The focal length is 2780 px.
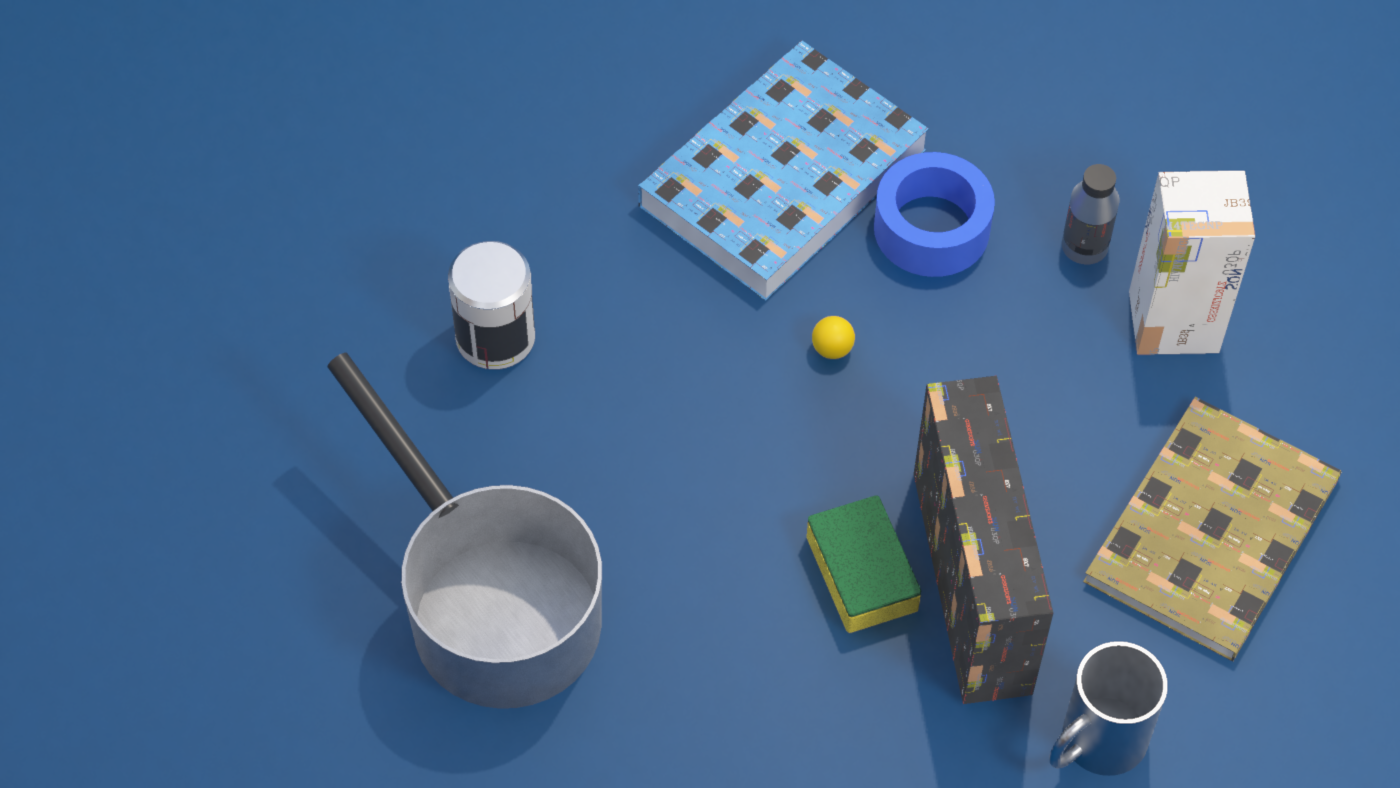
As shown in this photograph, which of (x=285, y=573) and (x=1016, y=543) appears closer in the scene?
(x=1016, y=543)

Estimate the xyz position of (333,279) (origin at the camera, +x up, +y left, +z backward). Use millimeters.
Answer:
(108, 347, -2633)

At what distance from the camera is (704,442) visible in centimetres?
254.2

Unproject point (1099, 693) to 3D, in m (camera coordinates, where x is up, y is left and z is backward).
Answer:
(-0.258, -0.344, -2.397)

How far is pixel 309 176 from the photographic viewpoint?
269.5 cm

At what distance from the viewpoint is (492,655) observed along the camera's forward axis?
2.422 metres

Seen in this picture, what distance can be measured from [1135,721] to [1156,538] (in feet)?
0.792

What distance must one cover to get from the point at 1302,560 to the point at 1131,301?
0.992ft

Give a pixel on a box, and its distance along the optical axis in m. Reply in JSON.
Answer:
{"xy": [981, 540], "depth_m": 2.312}

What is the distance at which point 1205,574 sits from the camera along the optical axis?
2.454 m

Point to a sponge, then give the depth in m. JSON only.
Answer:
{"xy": [863, 563], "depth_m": 2.435}

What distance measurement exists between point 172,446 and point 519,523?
0.338 m

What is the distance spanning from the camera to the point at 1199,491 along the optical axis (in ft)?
8.197

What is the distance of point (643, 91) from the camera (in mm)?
2753

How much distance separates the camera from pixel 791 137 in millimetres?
2680

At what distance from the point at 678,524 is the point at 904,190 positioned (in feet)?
1.353

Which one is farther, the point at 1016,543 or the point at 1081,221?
the point at 1081,221

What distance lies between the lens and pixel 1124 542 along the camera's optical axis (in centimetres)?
247.0
